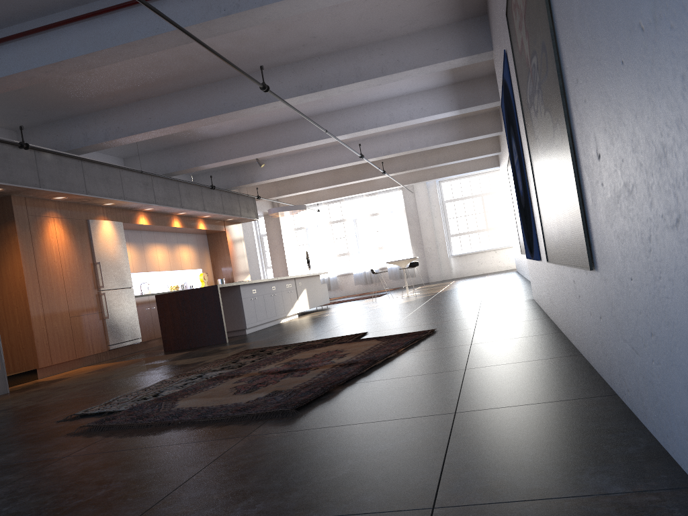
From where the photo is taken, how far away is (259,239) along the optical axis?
2411 centimetres

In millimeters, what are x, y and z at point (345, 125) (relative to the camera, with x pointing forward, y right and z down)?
(11544, -462, -2814)

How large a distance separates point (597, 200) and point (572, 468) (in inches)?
43.1

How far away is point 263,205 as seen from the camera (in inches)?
787

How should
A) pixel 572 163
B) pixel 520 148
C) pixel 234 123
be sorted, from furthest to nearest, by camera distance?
1. pixel 234 123
2. pixel 520 148
3. pixel 572 163

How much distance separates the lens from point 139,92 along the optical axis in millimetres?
8890

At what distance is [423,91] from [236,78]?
12.6 feet

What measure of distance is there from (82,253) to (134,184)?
5.53ft

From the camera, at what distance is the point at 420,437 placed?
2587 mm

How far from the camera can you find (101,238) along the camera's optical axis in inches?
410

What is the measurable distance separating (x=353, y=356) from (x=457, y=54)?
4.96 m

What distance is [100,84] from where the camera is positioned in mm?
8359

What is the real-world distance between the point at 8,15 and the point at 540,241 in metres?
5.85

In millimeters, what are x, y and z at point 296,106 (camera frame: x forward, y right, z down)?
(10896, -1334, -3013)

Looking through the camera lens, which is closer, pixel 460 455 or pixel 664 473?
pixel 664 473

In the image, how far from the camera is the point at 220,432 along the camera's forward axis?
10.9 ft

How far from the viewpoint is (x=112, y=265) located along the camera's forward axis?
34.8 ft

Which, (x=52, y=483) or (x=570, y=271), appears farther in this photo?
(x=570, y=271)

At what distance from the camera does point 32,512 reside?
2437 mm

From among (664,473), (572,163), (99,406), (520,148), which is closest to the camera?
(664,473)

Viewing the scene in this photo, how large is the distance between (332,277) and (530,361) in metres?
19.6

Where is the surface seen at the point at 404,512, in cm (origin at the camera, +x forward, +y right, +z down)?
(182, 11, 74)

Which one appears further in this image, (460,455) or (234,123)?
(234,123)
